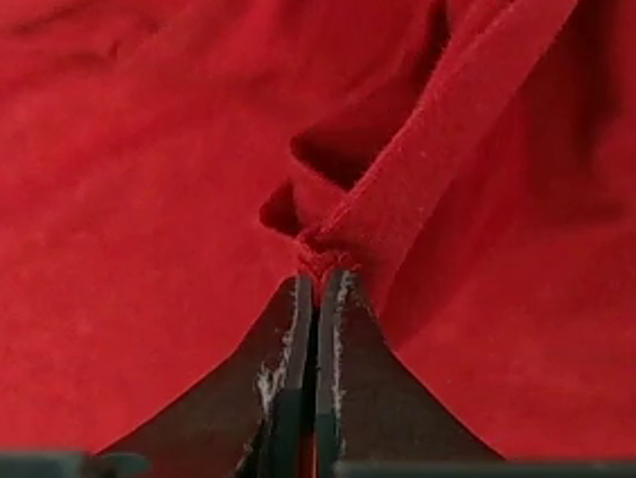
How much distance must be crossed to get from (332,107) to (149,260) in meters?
0.077

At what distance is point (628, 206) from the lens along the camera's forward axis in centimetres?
21.0

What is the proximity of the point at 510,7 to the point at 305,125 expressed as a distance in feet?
0.256

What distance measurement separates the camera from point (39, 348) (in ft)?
0.970

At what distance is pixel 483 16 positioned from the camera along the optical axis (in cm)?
19.7

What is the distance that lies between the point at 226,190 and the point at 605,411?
4.63 inches

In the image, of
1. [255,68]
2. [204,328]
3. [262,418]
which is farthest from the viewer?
[204,328]

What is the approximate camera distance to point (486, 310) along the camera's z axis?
22.5 cm

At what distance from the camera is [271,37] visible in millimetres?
227

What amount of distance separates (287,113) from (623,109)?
8.8 centimetres

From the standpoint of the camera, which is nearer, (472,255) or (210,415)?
(210,415)

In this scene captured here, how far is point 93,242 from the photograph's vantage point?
0.906 feet

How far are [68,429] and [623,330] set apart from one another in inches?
7.19

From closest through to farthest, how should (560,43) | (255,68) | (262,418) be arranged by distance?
(262,418) < (560,43) < (255,68)

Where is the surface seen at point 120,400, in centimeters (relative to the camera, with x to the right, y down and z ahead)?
(-6.2, 5.1, 28.9)

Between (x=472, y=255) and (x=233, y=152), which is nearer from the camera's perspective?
(x=472, y=255)

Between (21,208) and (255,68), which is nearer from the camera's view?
(255,68)

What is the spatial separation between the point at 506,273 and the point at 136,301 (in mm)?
116

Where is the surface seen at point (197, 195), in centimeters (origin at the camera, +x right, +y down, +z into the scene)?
(-3.5, -1.3, 25.9)

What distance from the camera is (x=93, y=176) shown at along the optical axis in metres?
0.271

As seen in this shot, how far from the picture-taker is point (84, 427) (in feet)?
0.979

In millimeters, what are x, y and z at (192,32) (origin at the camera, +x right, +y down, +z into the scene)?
(-33, -55, 235)

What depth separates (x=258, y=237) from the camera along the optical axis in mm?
253
